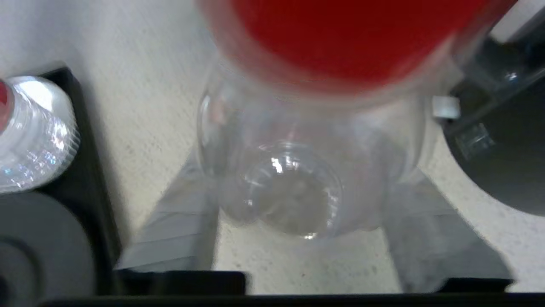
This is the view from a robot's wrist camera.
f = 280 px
Q1. Tell me how far into the scene the bottle at column 311, row 170 sits, measured from the camera.
A1. Roughly 175 millimeters from the viewpoint.

Q2. Point column 231, row 63 closer than 100 millimeters to the lens? Return a boolean.
A2. False

Q3. From this vantage point, how far off is point column 178, row 155?
A3. That's 200 millimeters.

Q4. Point column 68, row 19 — depth?
A4. Point column 68, row 19 sits about 240 millimeters away.

Q5. Can you tell how much farther the camera is from point column 74, row 18 than from point column 110, row 255?
A5. Roughly 69 millimeters farther from the camera.

Q6. Kindly provide the distance between point column 104, row 84 and the bottle at column 311, row 170.
A6. Close to 180 millimeters.

Q7. How far into the scene is point column 25, row 89, counting from the camera?
A7. Its depth is about 188 millimeters.

